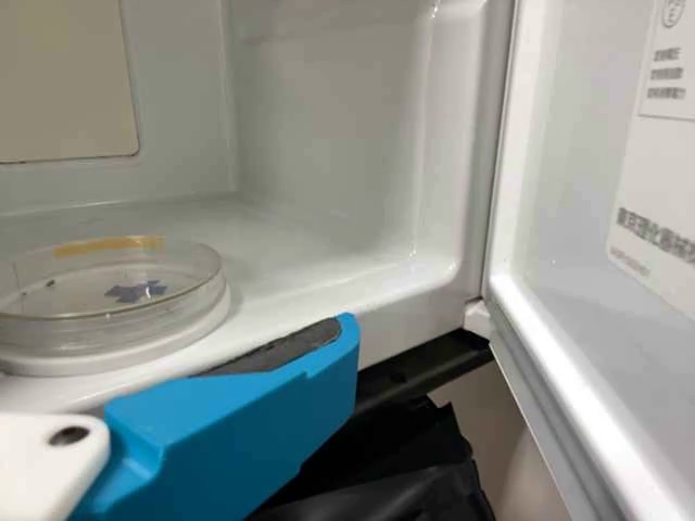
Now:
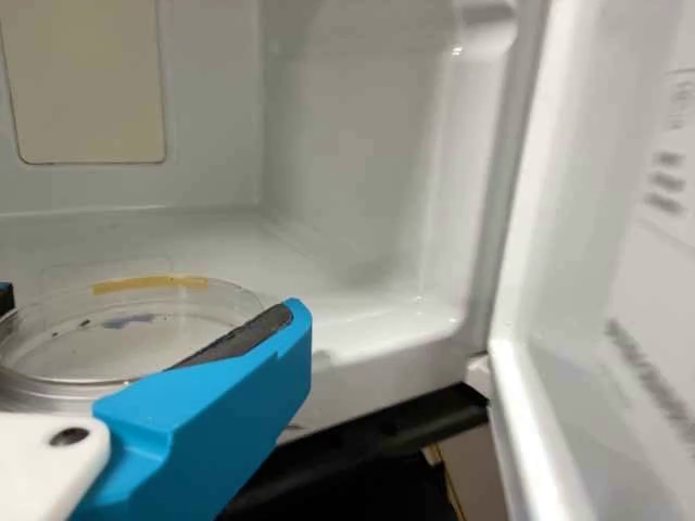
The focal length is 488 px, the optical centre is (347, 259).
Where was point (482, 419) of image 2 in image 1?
[485, 359]
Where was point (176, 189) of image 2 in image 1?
[151, 180]
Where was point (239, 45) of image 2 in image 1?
[205, 32]
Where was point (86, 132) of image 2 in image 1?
[56, 126]
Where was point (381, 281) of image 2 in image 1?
[373, 245]
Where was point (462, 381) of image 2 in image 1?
[460, 327]
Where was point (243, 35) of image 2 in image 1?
[209, 22]
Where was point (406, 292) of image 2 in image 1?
[399, 251]
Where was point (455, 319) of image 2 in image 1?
[451, 267]
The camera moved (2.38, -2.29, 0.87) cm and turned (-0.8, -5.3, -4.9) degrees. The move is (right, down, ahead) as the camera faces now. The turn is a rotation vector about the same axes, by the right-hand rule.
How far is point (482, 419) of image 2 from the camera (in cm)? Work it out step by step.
In image 1: (485, 359)
Lens distortion: small
Without the rotation = (485, 359) rotated by (0.8, 5.3, 4.9) degrees = (526, 369)
Shift in y = 369 − 419 = -50 px
Pixels from centre = 369 − 259 = 110 px
Depth = (focal length × move down − pixels from centre × move ahead) ÷ shift = (488 × (-2.29) − 110 × 0.87) ÷ (-50) = (-1117.52 − 95.7) ÷ (-50) = -1213.22 ÷ (-50) = 24.3 cm
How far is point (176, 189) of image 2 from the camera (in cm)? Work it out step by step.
In image 1: (151, 180)
Lens distortion: small
Without the rotation = (151, 180) rotated by (0.8, 5.3, 4.9) degrees = (209, 161)
Shift in x = 209 − 176 = 33 px
Pixels from centre = 209 − 347 = -138 px
Depth = (focal length × move right − pixels from centre × move ahead) ÷ shift = (488 × 2.38 − (-138) × 0.87) ÷ 33 = (1161.44 − (-120.06)) ÷ 33 = 1281.5 ÷ 33 = 38.8 cm
